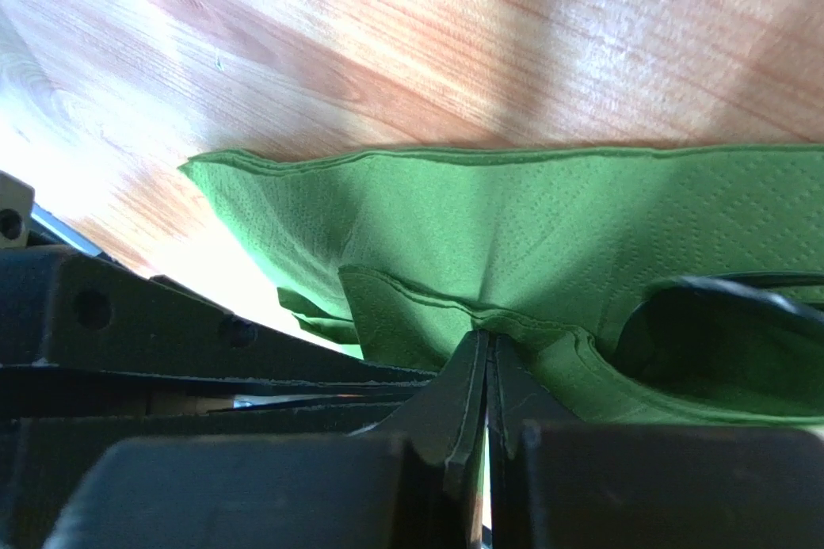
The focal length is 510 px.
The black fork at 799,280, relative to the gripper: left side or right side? Going by the photo, right.
